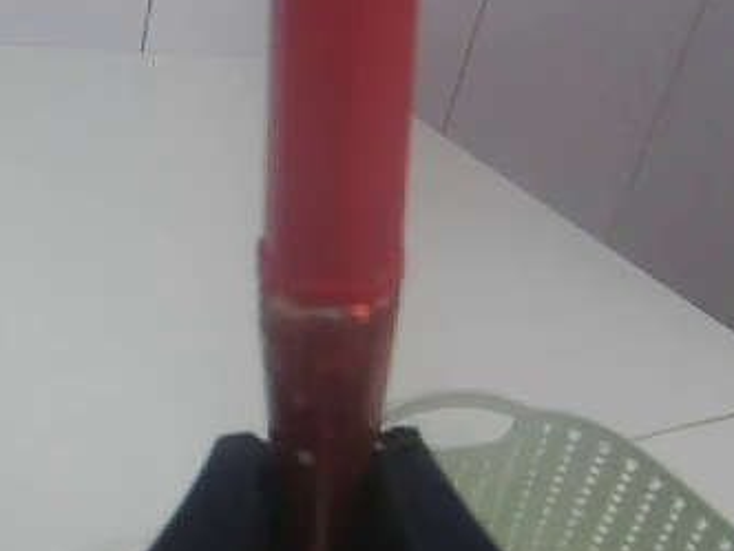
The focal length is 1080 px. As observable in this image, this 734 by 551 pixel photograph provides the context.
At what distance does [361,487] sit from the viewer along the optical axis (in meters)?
0.111

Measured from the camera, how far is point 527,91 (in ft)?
4.217

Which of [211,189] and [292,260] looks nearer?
[292,260]

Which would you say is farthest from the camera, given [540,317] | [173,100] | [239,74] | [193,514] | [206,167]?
[239,74]

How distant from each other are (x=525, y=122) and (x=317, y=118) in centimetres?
124.4

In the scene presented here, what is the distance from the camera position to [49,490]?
45.4cm

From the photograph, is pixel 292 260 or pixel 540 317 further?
pixel 540 317

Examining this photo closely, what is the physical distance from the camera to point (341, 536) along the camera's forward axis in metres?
0.112

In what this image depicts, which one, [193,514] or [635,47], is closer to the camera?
[193,514]

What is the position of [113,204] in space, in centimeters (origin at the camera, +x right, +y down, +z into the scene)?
(-16.6, -4.6, 70.2)

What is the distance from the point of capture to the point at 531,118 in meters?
1.310

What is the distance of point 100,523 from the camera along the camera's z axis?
1.458ft

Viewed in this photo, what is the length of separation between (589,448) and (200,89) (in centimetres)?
59.7

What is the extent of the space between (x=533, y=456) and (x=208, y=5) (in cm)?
68.6

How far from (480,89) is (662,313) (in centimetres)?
53.1

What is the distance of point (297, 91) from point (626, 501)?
0.373m

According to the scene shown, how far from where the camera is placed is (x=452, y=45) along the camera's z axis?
1.191 metres

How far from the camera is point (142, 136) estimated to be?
0.814 m

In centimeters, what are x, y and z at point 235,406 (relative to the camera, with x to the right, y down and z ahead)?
(-6.6, 6.5, 54.2)

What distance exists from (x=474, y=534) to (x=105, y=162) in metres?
0.692

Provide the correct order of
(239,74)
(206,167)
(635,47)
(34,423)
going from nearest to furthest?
(34,423)
(206,167)
(239,74)
(635,47)

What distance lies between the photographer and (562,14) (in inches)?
49.45

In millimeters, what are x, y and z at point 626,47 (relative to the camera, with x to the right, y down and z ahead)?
(315, -278, 1338)
